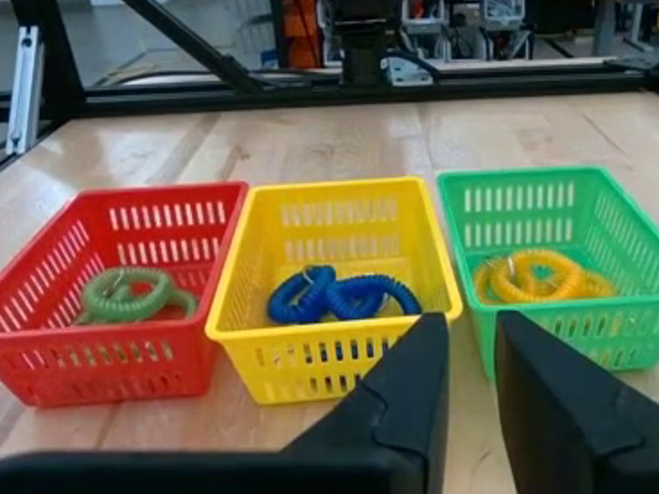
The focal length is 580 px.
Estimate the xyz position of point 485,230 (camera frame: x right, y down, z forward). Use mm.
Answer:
(105, -11, 378)

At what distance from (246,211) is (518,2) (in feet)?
6.554

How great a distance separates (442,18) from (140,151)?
1770mm

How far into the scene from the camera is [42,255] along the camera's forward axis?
0.345 m

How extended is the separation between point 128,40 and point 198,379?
3.830m

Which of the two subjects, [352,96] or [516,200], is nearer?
[516,200]

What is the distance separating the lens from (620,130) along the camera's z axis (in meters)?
0.561

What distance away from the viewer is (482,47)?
6.942ft

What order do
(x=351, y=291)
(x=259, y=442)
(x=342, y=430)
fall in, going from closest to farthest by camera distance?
(x=342, y=430), (x=259, y=442), (x=351, y=291)

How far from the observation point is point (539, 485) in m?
0.075

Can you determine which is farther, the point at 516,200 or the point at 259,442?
the point at 516,200

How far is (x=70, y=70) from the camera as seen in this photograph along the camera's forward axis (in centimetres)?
70.5

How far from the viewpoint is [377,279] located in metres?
0.330

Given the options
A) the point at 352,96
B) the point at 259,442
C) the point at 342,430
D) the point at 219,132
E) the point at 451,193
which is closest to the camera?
the point at 342,430

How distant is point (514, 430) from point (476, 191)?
29.8 centimetres

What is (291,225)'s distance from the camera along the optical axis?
382 millimetres

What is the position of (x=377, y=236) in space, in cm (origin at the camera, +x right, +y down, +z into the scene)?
(3.3, -0.7, 38.2)

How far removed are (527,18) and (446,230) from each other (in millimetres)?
2035

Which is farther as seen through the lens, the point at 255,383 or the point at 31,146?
the point at 31,146

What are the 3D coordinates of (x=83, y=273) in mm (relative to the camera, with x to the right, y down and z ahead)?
(-148, 16, 381)

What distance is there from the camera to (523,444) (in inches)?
3.20

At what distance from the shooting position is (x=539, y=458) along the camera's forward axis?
0.074m

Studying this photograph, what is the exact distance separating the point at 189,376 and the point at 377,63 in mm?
498
